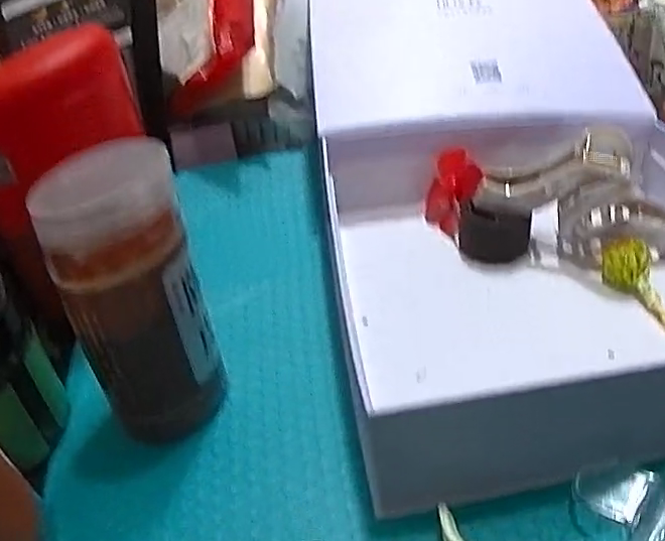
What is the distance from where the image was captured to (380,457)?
202 mm

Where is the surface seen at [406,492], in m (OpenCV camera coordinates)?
(0.025, 0.080, 0.213)

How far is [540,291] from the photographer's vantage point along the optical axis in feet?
1.034

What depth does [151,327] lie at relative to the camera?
0.769 feet

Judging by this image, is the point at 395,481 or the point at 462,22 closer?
the point at 395,481

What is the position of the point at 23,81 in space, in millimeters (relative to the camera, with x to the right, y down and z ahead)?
(-159, -98, 273)

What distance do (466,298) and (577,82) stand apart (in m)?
0.184

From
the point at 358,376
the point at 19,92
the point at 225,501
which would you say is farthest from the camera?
the point at 19,92

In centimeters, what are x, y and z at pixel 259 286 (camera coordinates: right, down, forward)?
(-4.1, 0.8, 34.8)

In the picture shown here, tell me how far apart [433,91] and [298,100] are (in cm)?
12.3

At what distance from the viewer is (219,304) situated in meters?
0.342

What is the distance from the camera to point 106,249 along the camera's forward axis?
21.3 cm

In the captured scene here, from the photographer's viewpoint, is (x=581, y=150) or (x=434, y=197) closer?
(x=581, y=150)

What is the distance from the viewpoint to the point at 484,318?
30.2 cm

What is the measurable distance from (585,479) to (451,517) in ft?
0.202

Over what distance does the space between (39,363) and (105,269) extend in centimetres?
9.0

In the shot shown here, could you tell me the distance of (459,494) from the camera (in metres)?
0.217

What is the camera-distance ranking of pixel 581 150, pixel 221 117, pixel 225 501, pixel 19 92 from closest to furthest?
pixel 225 501, pixel 19 92, pixel 581 150, pixel 221 117

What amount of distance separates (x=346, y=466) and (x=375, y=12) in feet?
1.089

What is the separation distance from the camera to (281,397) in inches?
10.96

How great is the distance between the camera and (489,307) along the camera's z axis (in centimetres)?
30.8

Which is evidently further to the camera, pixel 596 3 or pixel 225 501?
pixel 596 3

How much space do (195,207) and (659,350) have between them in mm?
309
